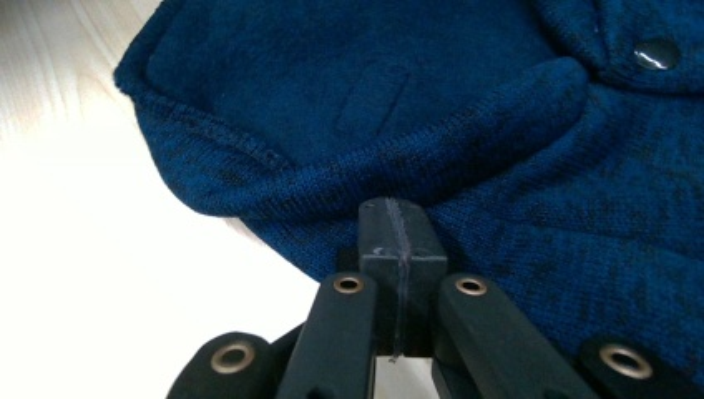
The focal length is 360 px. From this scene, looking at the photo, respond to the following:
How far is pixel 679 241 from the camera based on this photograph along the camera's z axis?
89 mm

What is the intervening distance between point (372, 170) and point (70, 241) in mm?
119

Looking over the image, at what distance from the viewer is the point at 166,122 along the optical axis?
0.134 meters

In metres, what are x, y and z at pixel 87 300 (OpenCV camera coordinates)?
(-0.091, 0.035, 0.123)

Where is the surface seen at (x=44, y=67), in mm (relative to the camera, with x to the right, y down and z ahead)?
(-152, -65, 178)

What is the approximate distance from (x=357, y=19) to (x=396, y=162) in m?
0.093

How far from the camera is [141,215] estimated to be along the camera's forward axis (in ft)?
0.440

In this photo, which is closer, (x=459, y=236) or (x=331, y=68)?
(x=459, y=236)

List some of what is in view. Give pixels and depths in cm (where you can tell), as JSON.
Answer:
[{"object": "shiny dark button", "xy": [656, 55]}, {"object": "garment", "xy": [349, 178], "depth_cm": 9.7}]

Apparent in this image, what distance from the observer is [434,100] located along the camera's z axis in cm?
12.4

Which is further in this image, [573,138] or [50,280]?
[50,280]

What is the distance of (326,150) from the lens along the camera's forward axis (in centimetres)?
11.5

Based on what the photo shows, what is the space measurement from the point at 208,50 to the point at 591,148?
151 millimetres

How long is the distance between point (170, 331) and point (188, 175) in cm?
5.0

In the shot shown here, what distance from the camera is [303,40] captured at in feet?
0.493

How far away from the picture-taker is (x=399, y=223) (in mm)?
85

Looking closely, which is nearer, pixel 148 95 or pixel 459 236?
pixel 459 236

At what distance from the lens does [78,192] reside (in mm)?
142
